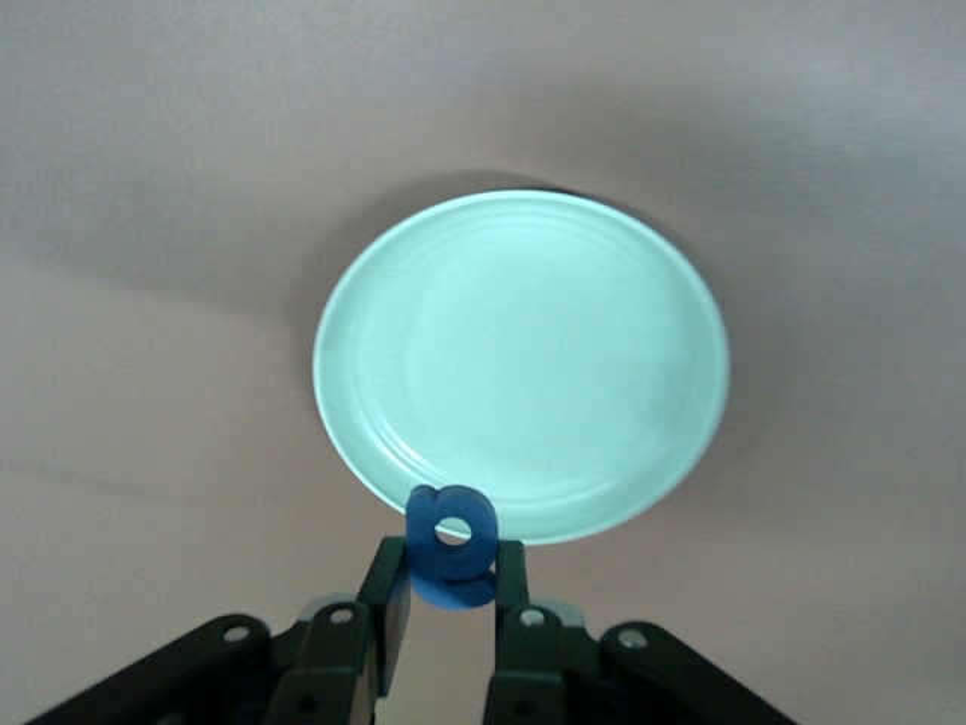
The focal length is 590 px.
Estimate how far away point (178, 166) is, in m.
0.27
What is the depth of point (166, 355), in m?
0.32
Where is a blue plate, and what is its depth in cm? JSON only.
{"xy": [521, 348], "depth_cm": 30.0}
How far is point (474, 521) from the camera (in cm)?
14.5
